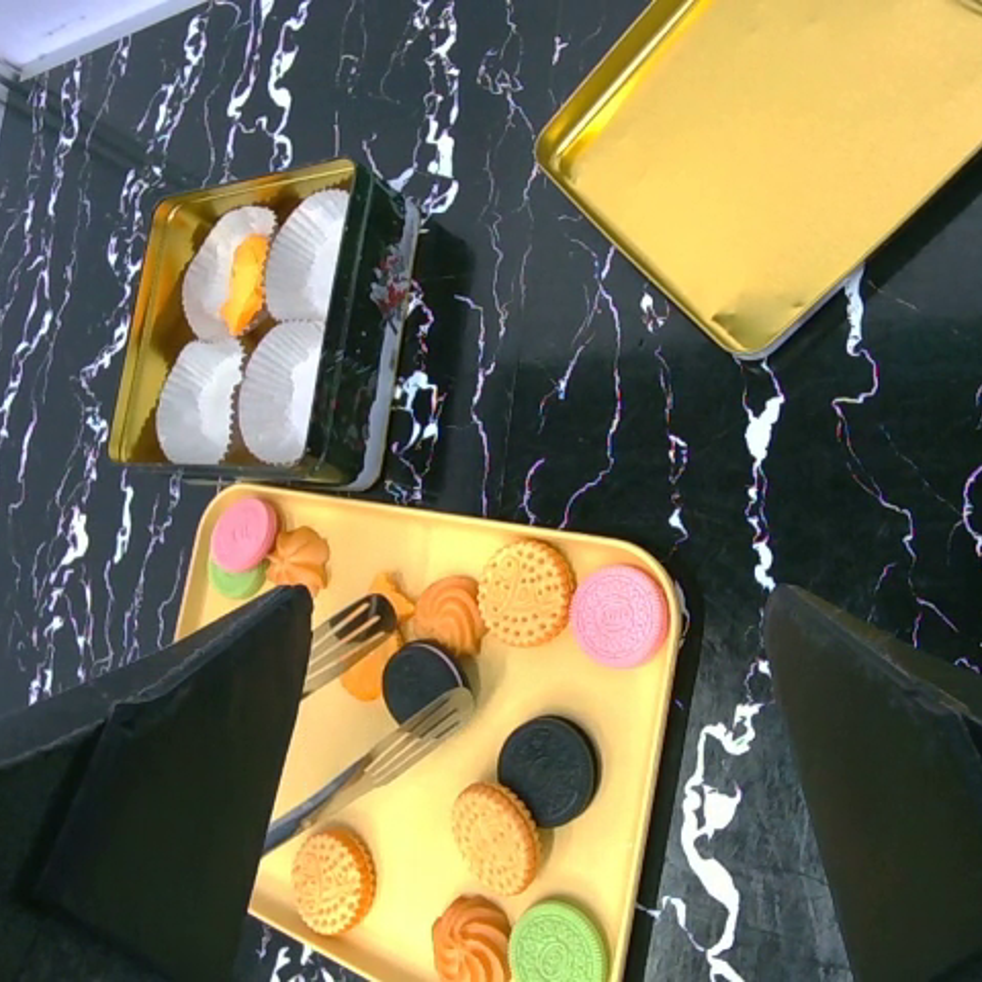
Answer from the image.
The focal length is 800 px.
The orange cookie at pixel (492, 827) sits 0.228 meters from the gripper's fingertips.
The fingertips would come level with the yellow tray at pixel (620, 706) after a forward move of 0.072 meters.
The distance separating the dark cookie at pixel (547, 757) from the fingertips is 0.215 meters.
The arm's lateral step to align the jaws with the yellow tray at pixel (620, 706) is 0.035 meters right.
